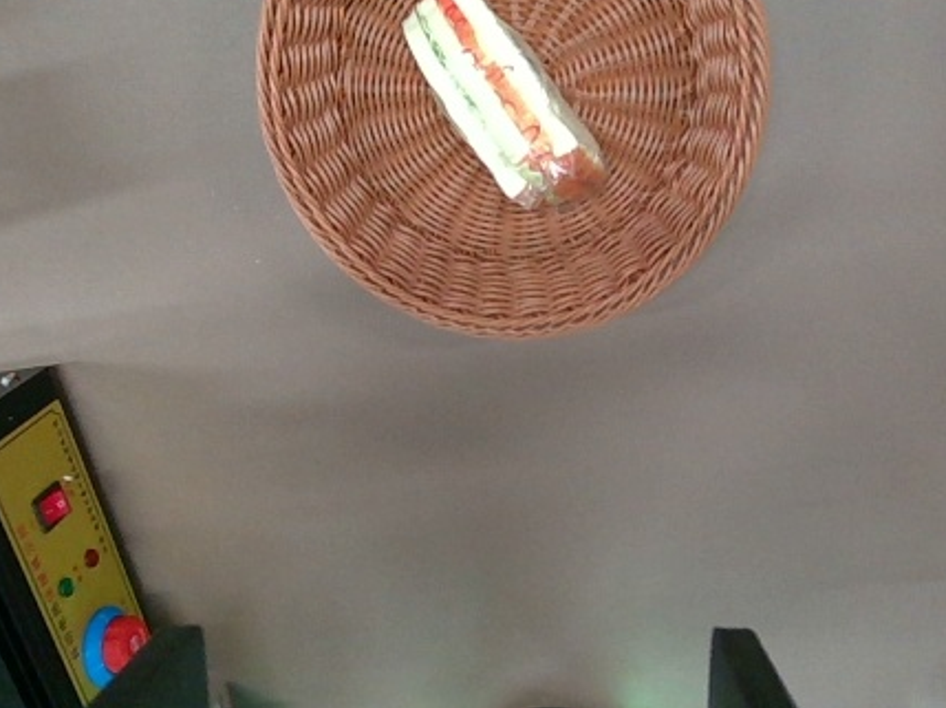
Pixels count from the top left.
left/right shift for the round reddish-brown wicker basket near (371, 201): 0.09 metres to the left
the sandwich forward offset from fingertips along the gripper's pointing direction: 0.31 metres
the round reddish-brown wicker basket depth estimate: 0.55 metres
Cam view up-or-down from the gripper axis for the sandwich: Up
